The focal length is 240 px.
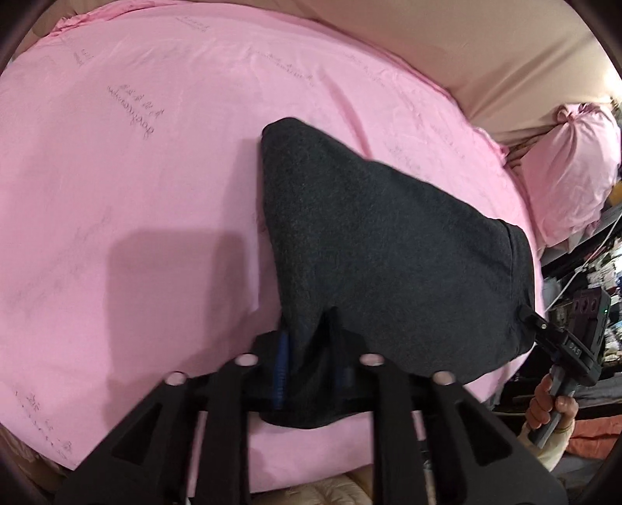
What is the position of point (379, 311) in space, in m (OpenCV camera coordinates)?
(0.043, 0.037, 0.143)

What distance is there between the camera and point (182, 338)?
0.358 ft

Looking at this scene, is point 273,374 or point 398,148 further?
point 398,148

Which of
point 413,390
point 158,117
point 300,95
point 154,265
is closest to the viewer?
point 413,390

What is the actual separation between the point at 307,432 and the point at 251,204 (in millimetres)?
156

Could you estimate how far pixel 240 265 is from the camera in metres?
0.140

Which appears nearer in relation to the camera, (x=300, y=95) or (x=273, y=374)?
(x=273, y=374)

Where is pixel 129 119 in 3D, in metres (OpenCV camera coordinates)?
(-0.154, -0.114, 0.135)

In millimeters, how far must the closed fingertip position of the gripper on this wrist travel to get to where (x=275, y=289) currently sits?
28

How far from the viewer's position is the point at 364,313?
13.8 cm

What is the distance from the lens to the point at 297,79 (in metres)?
0.242

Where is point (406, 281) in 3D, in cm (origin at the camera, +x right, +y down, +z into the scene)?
(6.7, 2.0, 15.7)

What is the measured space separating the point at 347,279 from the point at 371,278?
1.8cm

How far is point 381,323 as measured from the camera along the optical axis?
14.2cm

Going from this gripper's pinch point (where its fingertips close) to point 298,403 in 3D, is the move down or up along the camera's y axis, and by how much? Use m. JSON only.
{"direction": "down", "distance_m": 0.034}

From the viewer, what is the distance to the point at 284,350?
0.270 ft

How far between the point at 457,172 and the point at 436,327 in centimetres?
29.4

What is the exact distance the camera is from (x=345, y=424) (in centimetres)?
13.2

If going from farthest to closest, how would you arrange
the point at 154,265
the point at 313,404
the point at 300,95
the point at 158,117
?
1. the point at 300,95
2. the point at 158,117
3. the point at 154,265
4. the point at 313,404

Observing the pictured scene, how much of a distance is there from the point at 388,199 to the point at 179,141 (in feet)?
0.547

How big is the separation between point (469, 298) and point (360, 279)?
0.445 ft

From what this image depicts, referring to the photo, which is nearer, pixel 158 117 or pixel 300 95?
pixel 158 117

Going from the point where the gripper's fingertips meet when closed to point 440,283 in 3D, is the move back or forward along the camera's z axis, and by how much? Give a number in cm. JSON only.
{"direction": "forward", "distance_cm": 4.4}

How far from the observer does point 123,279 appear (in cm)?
10.4

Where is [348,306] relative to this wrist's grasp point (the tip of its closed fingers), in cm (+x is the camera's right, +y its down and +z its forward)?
(2.2, -0.4, 0.4)

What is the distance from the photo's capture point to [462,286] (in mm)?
188

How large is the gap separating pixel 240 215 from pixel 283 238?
0.042 meters
